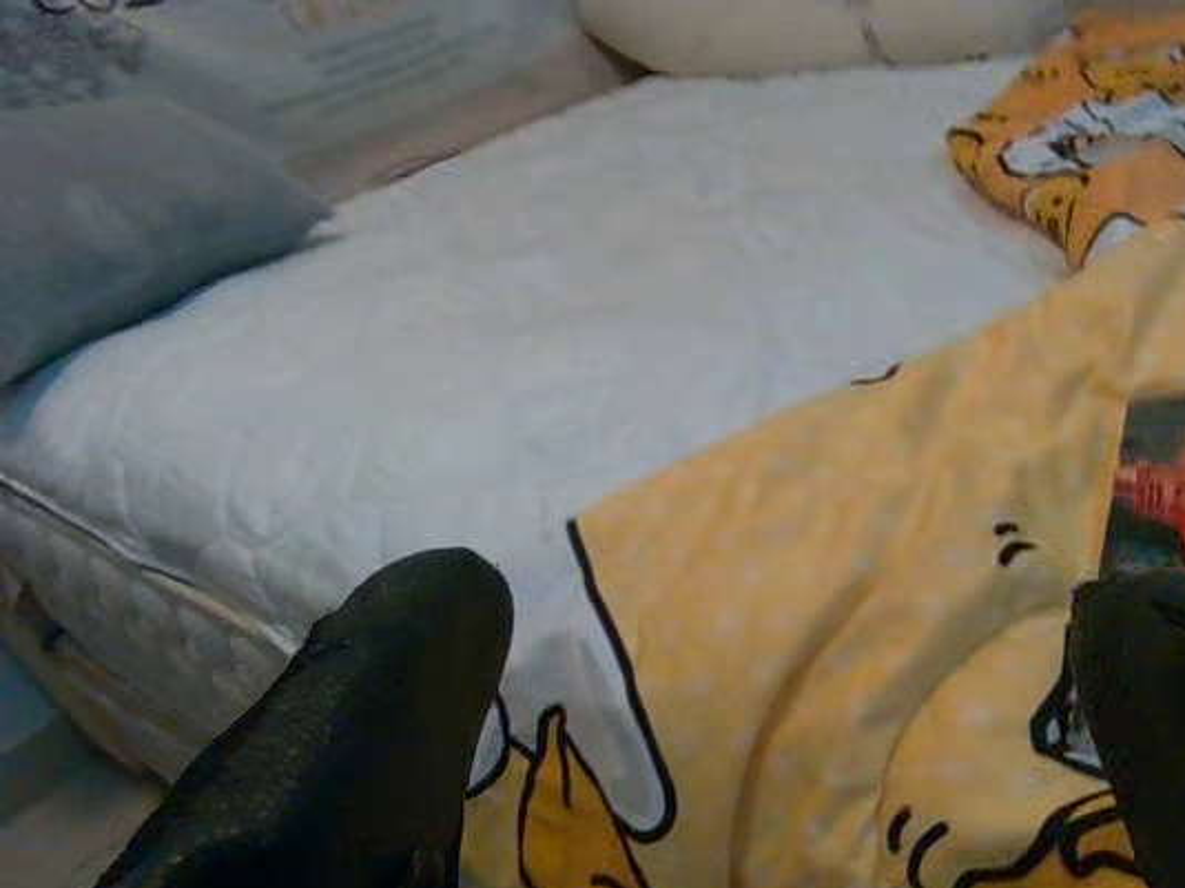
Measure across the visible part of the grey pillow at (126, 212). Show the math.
True span ~ 22.2 cm
Endpoints: (76, 105), (169, 304)
Apparent span = sqrt((169 - 76)**2 + (304 - 105)**2) = 220 px
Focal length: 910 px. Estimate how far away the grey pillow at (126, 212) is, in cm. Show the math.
Distance from the camera = focal length * true span / apparent span = 910 * 22.2 / 220 = 91.8 cm
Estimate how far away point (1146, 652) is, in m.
0.088
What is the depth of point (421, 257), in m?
0.916
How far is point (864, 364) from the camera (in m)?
0.582
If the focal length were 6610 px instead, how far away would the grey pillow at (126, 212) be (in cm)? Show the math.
Distance from the camera = focal length * true span / apparent span = 6610 * 22.2 / 220 = 667.0 cm
